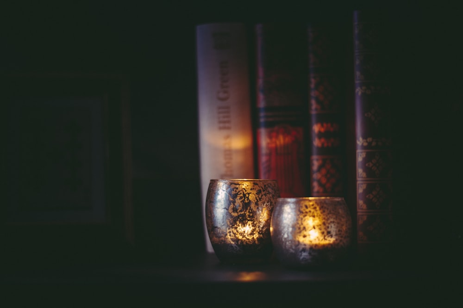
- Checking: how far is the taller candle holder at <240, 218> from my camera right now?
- ~27.4 inches
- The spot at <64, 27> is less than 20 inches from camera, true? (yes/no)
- no
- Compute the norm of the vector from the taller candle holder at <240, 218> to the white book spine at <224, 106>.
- ~4.8 inches
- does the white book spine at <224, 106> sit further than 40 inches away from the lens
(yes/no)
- no
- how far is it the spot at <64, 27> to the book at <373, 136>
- ~13.8 inches
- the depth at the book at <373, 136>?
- ~27.8 inches
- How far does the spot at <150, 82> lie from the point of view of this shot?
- ~33.0 inches
